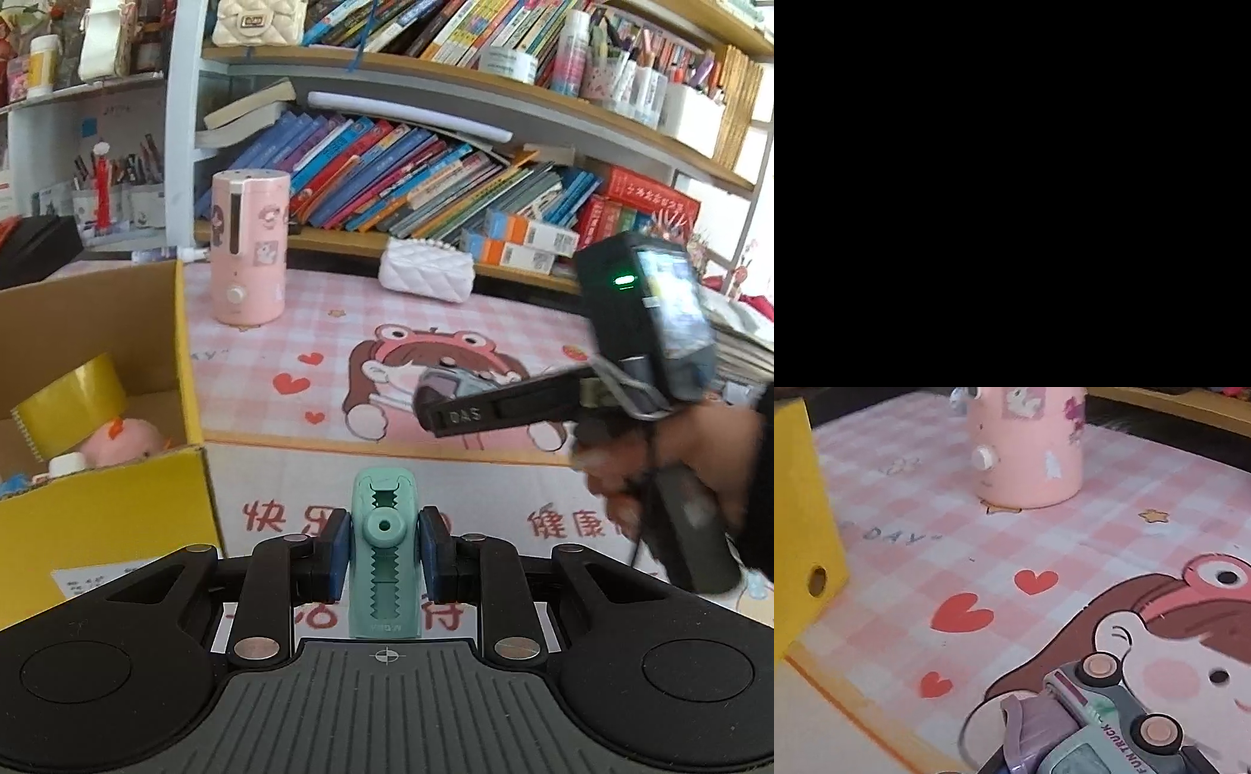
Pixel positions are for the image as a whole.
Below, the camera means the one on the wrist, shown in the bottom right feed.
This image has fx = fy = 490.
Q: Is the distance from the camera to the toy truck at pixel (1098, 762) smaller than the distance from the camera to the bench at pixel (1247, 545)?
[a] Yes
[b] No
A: [a] Yes
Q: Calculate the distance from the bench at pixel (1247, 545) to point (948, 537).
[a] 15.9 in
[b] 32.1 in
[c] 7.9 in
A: [c] 7.9 in
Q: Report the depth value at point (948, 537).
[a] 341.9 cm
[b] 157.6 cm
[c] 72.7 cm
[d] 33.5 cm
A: [d] 33.5 cm
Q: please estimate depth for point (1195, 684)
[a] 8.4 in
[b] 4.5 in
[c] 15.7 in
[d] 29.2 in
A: [a] 8.4 in
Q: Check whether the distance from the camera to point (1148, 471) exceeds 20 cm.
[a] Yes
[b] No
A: [a] Yes
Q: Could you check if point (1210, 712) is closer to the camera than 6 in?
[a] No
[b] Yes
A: [a] No
